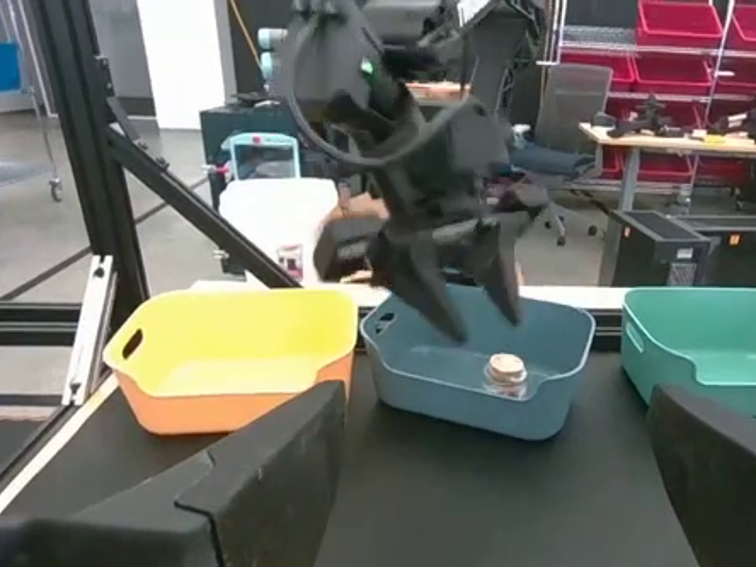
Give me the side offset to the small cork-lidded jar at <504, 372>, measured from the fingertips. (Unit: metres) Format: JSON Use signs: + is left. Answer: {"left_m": -0.041}
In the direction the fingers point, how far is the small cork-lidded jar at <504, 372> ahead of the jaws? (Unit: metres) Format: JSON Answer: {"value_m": 0.365}
